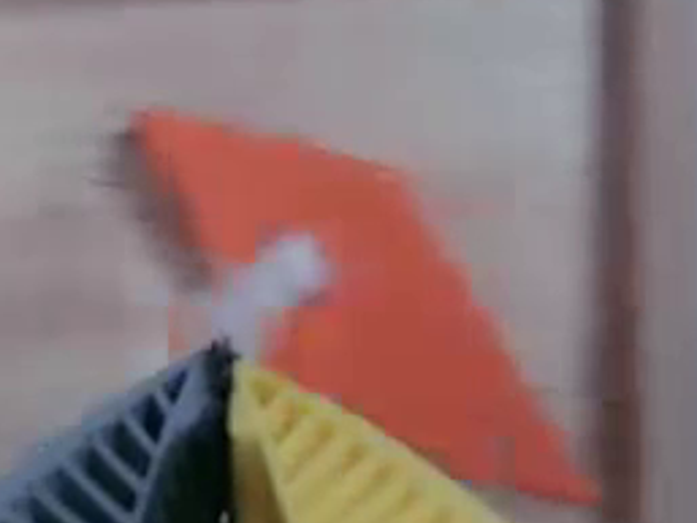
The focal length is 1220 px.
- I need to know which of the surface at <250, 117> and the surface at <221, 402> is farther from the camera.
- the surface at <250, 117>
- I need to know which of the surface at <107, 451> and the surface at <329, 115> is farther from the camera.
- the surface at <329, 115>
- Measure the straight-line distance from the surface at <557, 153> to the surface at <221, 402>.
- 64 mm
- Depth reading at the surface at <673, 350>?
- 163 mm
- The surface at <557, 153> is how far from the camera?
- 162 mm
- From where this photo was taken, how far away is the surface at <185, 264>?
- 160 mm
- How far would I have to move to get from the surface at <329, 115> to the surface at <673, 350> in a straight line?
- 54 mm
